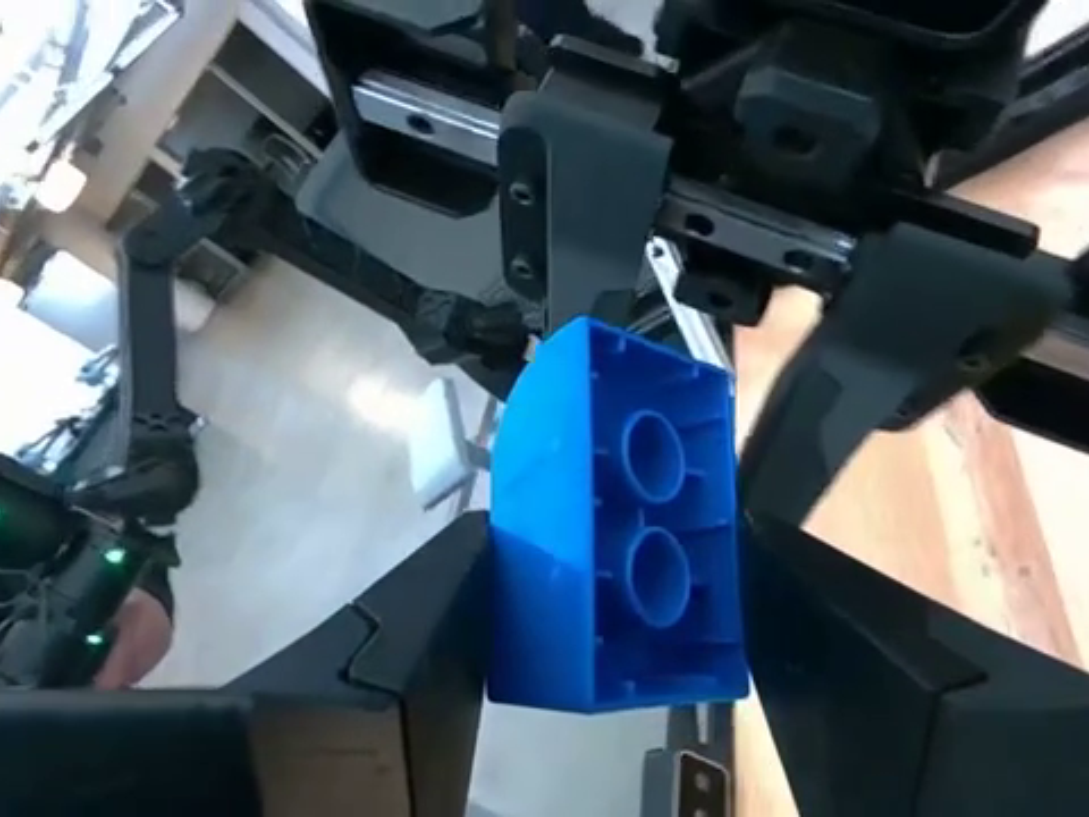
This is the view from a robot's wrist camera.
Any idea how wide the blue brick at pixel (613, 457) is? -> 1.4 inches
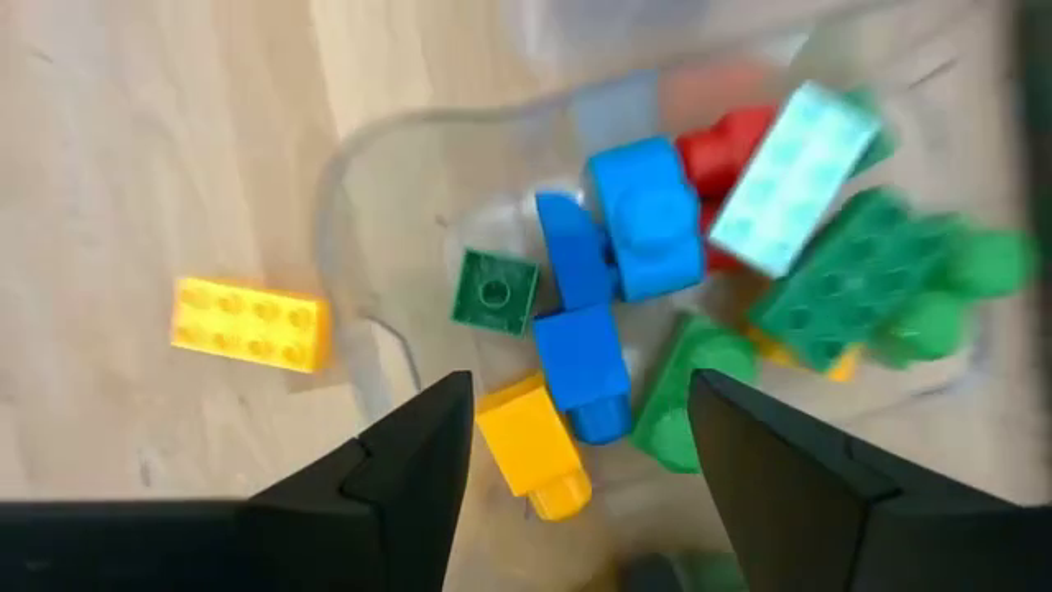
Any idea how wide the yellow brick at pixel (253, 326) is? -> 1.2 inches
